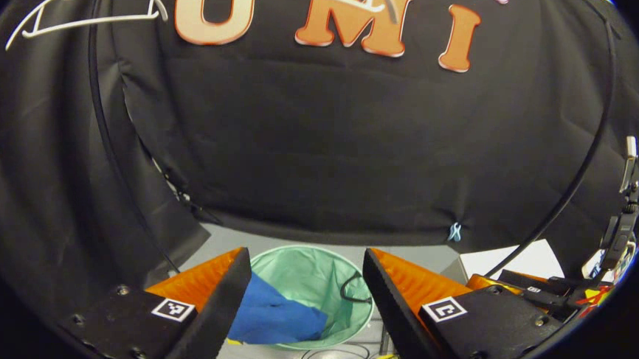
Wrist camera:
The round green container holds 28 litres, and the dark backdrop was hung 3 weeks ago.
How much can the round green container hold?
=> The round green container holds 28 litres.
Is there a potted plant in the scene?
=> No, there isn't one.
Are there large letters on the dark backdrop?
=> Yes, large orange-brown letters are on the dark backdrop.
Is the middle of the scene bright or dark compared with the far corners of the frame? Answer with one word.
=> Bright
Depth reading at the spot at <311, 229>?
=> About 1274 millimeters.
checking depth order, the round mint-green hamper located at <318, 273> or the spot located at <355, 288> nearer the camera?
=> The spot located at <355, 288> is closest.
